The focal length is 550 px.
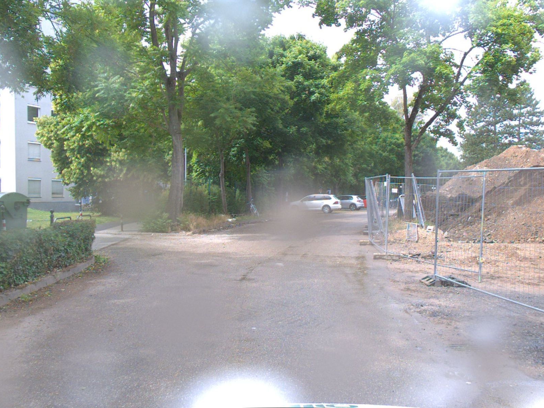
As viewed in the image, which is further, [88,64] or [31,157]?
[31,157]

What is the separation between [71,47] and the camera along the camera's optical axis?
914 cm

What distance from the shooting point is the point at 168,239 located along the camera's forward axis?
18460mm

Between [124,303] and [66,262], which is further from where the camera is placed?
[66,262]

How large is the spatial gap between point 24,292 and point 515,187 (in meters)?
17.8

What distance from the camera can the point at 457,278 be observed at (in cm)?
965

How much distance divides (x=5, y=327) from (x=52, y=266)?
3691 millimetres

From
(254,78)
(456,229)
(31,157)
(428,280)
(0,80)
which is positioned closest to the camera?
(0,80)

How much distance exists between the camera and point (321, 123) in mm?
32093

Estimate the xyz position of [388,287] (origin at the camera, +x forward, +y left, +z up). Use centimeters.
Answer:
(934, -199, -136)

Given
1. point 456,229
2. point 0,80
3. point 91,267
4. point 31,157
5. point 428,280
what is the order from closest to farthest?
point 0,80 → point 428,280 → point 91,267 → point 456,229 → point 31,157

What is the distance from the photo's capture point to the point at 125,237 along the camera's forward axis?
19387 millimetres

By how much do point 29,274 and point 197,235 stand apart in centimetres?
1133

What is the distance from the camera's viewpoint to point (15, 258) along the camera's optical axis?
8.06 meters

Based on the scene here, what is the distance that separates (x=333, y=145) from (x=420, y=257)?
23484 millimetres

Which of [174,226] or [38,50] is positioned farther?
[174,226]

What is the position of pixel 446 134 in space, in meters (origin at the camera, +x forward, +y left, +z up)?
(24.56, -7.87, 2.99)

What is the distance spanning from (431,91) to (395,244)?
39.6ft

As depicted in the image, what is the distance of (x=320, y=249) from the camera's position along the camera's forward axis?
15715 millimetres

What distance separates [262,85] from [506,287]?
13582mm

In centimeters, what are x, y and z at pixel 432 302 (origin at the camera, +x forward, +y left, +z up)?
(837, -247, -144)

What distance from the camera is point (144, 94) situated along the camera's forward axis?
786 inches

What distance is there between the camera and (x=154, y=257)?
13.7 m
